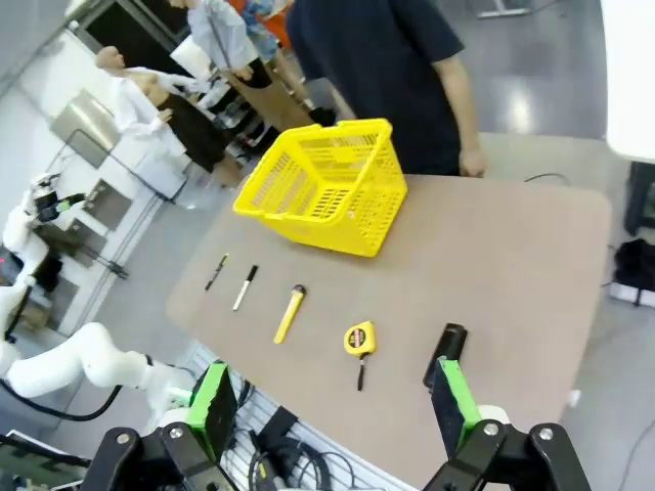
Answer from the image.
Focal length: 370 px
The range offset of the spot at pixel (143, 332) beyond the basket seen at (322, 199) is 68.4 inches.
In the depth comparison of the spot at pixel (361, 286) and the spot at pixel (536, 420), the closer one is the spot at pixel (536, 420).
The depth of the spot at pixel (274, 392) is 29.8 inches.
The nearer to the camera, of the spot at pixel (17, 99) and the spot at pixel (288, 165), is the spot at pixel (288, 165).
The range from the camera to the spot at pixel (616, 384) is 31.4 inches.
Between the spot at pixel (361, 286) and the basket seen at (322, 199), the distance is 11.8 inches.
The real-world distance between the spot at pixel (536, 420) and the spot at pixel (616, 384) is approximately 26.6 inches.
